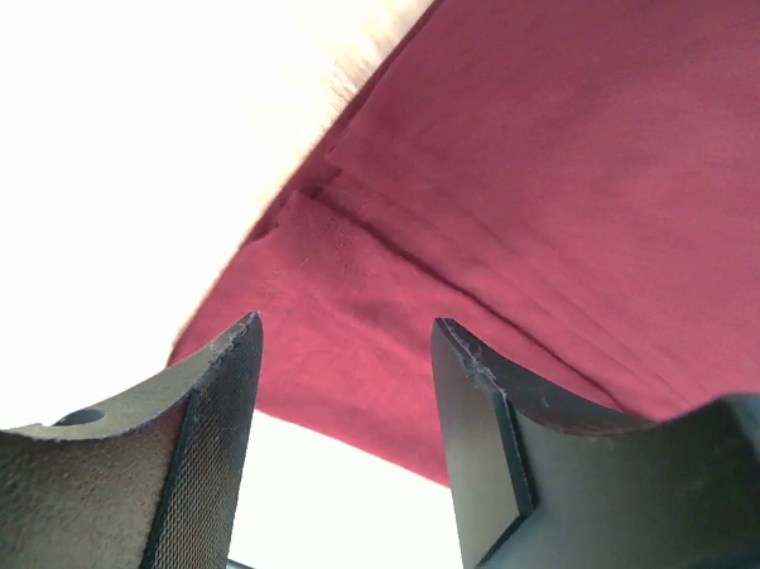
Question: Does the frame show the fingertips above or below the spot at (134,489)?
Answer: above

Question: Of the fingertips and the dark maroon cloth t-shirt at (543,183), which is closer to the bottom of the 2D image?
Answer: the fingertips

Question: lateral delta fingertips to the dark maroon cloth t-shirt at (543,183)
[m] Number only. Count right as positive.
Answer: 0.06

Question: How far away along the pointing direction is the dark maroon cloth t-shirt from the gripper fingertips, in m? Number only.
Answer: 0.04

